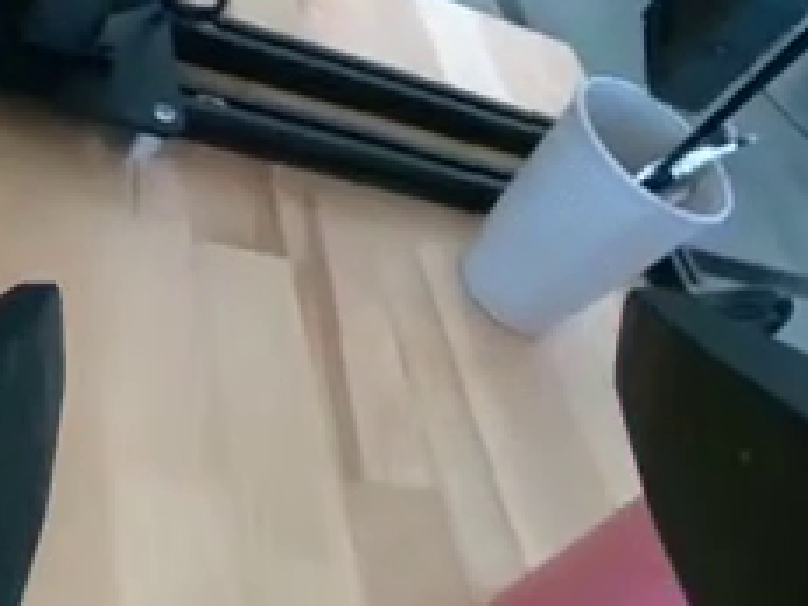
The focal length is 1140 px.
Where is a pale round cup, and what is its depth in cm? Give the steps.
Pixel: (599, 204)
Edges: (526, 165), (659, 261)
Span in the image = √((659 − 526)² + (261 − 165)²) = 164 px
Real span ≈ 7.1 cm
Depth = focal length × real span / span in the image = 1140 × 7.1 / 164 = 49.4 cm
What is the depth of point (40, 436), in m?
0.097
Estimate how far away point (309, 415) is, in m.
0.446
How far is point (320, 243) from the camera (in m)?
0.520
